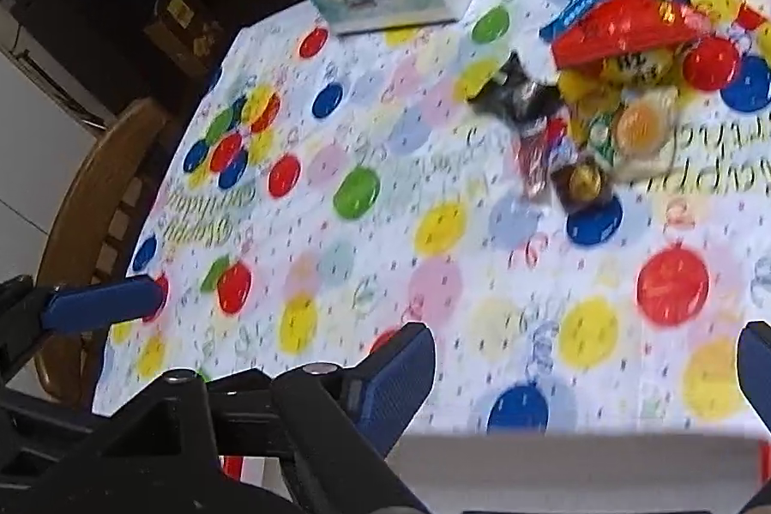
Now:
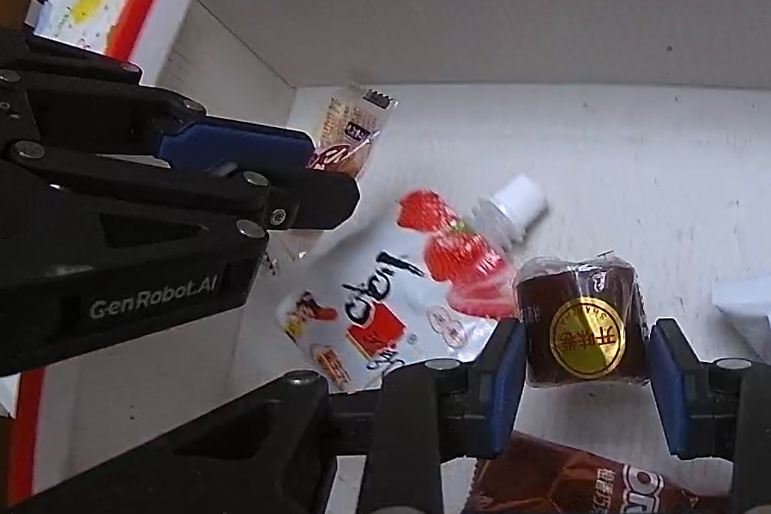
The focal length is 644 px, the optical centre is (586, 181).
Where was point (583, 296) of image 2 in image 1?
out of view
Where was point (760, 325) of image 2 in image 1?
out of view
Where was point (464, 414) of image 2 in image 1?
on the gripper
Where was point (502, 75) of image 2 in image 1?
[488, 484]
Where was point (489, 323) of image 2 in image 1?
out of view
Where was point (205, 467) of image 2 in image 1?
on the gripper
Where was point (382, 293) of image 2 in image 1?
out of view
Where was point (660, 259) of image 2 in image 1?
out of view
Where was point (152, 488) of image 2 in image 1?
on the gripper
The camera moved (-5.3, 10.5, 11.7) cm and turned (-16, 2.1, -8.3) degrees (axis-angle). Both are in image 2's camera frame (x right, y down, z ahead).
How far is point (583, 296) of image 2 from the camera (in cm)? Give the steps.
In image 1: out of view, so can't triangulate
Estimated depth ≈ 14.1 cm
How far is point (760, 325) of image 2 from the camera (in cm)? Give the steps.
In image 1: out of view, so can't triangulate
Estimated depth ≈ 17.2 cm
